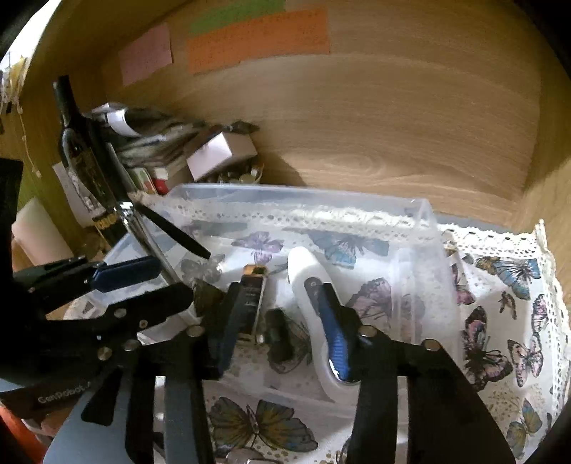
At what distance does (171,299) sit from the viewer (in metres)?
0.110

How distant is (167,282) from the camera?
0.185 meters

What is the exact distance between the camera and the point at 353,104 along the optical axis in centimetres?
22.5

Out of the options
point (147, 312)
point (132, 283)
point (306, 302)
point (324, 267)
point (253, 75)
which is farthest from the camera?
point (253, 75)

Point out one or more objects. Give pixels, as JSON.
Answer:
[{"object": "cloth", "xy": [500, 303]}]

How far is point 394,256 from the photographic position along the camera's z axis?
0.210 meters

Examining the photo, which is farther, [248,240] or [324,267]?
[248,240]

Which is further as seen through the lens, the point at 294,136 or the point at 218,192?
the point at 294,136

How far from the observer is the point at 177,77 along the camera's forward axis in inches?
10.09

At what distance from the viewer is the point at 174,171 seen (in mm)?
267

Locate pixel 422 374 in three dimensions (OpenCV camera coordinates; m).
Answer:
(0.050, 0.049, 0.055)

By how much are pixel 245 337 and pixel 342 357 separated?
0.108m

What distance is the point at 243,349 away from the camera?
0.521ft

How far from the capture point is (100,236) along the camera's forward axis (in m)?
0.323

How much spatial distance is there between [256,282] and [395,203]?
139 mm

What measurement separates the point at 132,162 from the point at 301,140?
0.236 m

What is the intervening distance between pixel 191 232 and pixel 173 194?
0.066m

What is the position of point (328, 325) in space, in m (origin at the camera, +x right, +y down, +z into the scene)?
(0.023, 0.042, 0.098)
